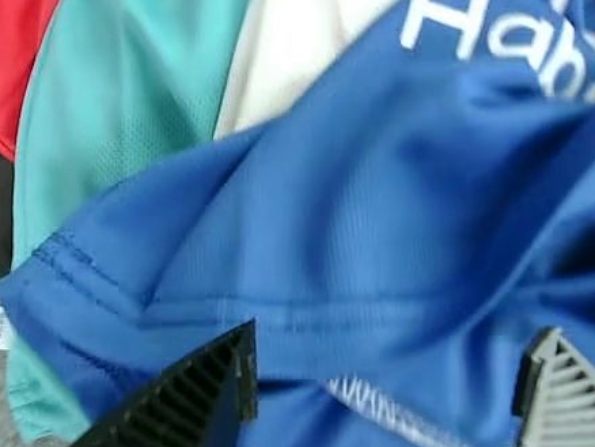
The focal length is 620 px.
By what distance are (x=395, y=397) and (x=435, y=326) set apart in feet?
0.07

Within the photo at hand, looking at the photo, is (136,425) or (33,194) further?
(33,194)

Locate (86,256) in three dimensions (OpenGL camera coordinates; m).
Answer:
(-0.060, -0.009, -0.175)

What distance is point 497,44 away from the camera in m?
0.20

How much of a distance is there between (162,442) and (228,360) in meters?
0.03

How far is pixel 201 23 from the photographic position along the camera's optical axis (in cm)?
20.6

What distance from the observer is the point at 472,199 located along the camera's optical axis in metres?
0.18

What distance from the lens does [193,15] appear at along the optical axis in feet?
0.68

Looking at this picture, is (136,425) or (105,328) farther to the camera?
(105,328)

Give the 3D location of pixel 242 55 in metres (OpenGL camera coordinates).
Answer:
(-0.018, 0.056, -0.205)

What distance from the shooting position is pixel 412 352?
16.3cm

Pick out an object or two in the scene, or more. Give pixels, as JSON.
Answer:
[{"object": "blue shirt", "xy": [401, 208]}]

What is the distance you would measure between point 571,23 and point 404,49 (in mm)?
59

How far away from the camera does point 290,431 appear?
0.16m

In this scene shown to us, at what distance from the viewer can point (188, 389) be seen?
10.8 cm

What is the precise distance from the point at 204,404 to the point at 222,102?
124mm

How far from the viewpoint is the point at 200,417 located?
10.2 centimetres
